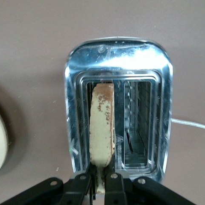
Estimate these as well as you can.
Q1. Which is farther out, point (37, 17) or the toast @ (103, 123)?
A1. That would be point (37, 17).

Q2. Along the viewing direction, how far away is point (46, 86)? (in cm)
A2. Estimated at 41.2 cm.

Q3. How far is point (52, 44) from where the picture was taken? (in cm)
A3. About 38.7 cm from the camera.

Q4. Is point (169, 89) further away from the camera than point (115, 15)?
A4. Nope.

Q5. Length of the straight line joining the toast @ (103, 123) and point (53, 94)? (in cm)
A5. Best guess: 31.3 cm.

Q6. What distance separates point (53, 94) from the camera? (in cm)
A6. Depth: 41.6 cm.

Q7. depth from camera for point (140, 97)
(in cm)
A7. It's roughly 30.9 cm from the lens.

